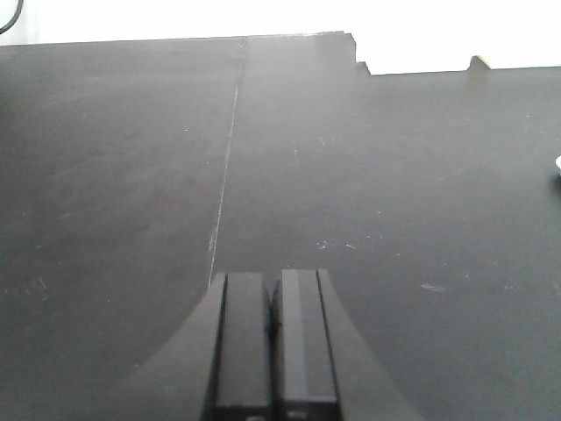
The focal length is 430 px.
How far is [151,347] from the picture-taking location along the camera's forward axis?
263mm

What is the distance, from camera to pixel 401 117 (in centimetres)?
48.1

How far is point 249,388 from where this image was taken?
7.6 cm

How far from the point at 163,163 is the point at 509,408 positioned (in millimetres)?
335

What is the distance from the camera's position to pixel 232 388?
76 millimetres

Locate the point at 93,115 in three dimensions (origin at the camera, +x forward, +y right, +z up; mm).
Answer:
(518, -211, 91)

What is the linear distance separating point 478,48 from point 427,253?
1.328 ft

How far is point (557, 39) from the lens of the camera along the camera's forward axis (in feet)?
1.798

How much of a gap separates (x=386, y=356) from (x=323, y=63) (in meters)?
0.466

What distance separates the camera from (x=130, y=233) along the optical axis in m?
0.343

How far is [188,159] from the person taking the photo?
0.429 meters

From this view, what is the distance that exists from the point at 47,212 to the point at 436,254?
31.3 cm

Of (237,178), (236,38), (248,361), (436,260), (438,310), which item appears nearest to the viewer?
(248,361)

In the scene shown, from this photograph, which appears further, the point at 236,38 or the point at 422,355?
the point at 236,38

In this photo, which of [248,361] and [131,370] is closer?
[248,361]

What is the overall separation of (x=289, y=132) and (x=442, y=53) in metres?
0.249

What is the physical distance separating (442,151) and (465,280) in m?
0.166

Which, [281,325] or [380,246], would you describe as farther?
[380,246]

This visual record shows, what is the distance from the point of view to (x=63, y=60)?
0.676 metres

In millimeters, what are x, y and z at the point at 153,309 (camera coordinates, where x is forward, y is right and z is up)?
(284, -76, -77)

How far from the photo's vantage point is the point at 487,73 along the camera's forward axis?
22.19 inches

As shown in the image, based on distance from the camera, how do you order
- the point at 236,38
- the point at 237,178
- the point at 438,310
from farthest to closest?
the point at 236,38
the point at 237,178
the point at 438,310

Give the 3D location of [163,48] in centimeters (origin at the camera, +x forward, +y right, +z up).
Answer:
(70.2, -17.3, 23.2)
